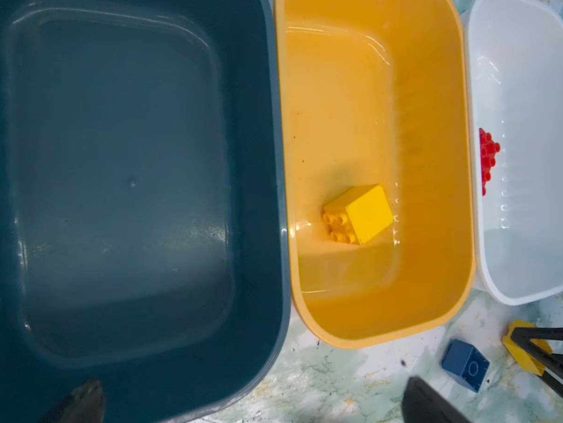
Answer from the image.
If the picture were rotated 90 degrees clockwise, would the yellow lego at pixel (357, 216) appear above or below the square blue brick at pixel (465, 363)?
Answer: Above.
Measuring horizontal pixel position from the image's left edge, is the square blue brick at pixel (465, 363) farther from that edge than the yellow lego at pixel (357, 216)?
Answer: Yes.
